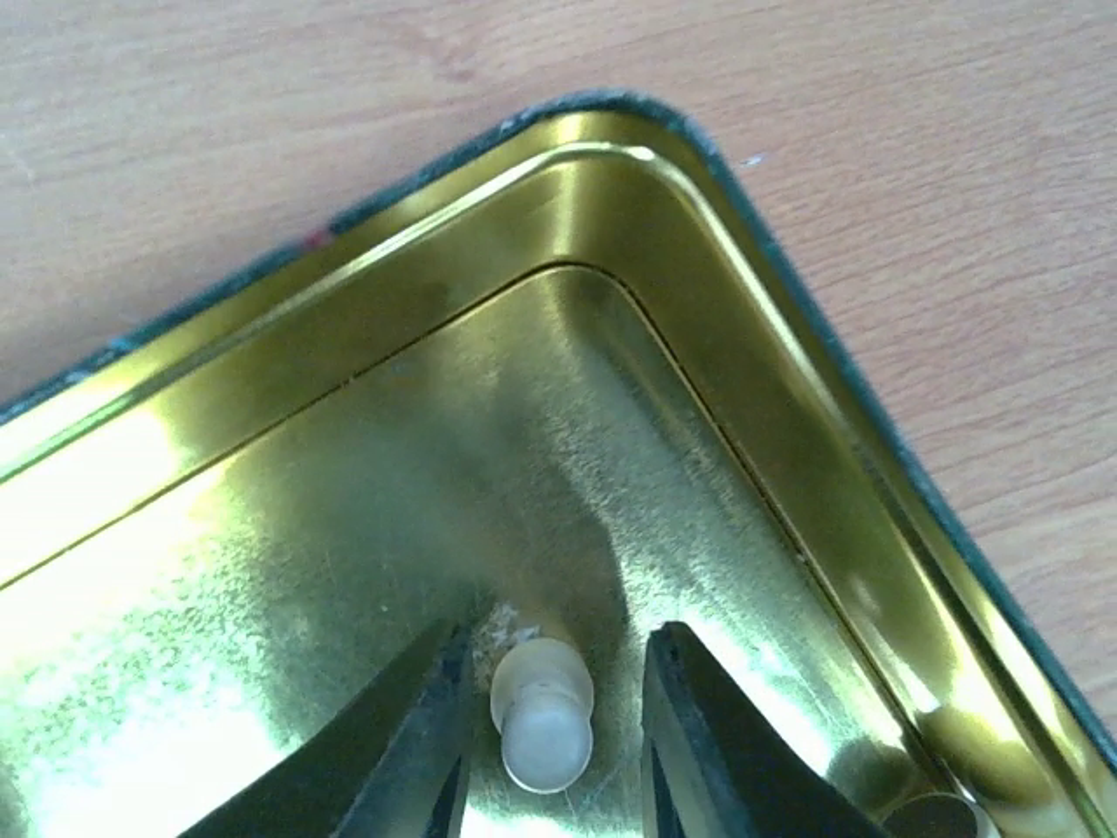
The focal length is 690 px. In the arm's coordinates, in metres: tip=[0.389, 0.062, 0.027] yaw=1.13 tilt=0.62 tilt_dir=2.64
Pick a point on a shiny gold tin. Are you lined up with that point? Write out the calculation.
Shiny gold tin: pixel (552, 388)
Going straight down, the gripper lands at: (565, 630)
Error right in the image ≈ -0.002 m
Error up in the image ≈ 0.039 m
Image right, in the arm's axes = (cos(yaw), sin(yaw)) = (cos(1.13), sin(1.13)) = (0.427, 0.904)
Image up, in the arm's axes = (-sin(yaw), cos(yaw)) = (-0.904, 0.427)
Move = error right · image right + error up · image up = -0.002 · (0.427, 0.904) + 0.039 · (-0.904, 0.427) = (-0.036, 0.015) m
Target = tip + move = (0.389, 0.062) + (-0.036, 0.015) = (0.353, 0.077) m
Length of the move = √((-0.036)² + 0.015²) = 0.039 m
Lined up (within 0.02 m)? 0.039 ≥ 0.02, so no
